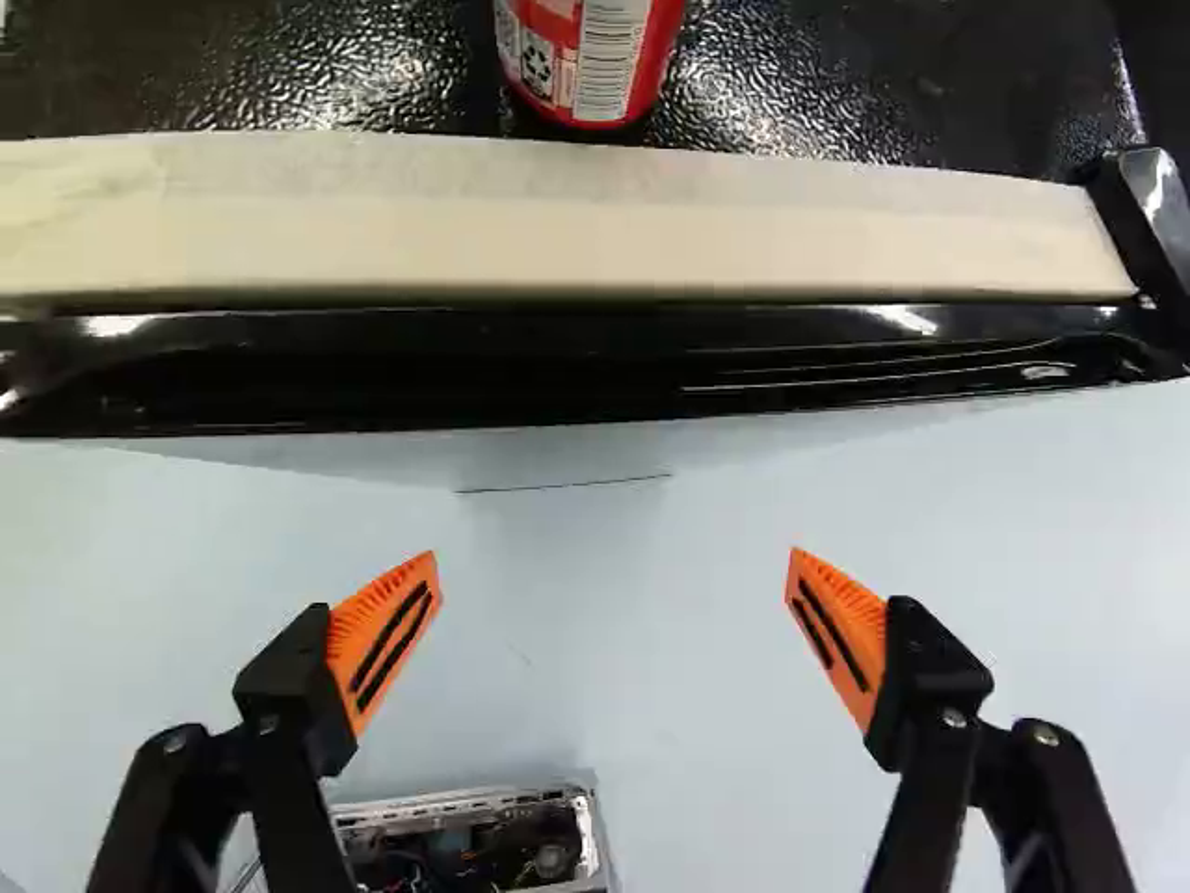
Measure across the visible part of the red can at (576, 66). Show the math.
Actual span ~ 5.2 cm
Endpoints: (502, 66), (668, 66)
Span in pixels = 668 - 502 = 166 px
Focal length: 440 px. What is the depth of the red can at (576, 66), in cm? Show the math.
Distance = focal length * actual span / span in pixels = 440 * 5.2 / 166 = 13.8 cm
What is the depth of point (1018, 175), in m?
0.18
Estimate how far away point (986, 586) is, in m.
1.10
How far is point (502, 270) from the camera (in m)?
0.14
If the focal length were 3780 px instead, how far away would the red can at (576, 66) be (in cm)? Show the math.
Distance = focal length * actual span / span in pixels = 3780 * 5.2 / 166 = 118.4 cm
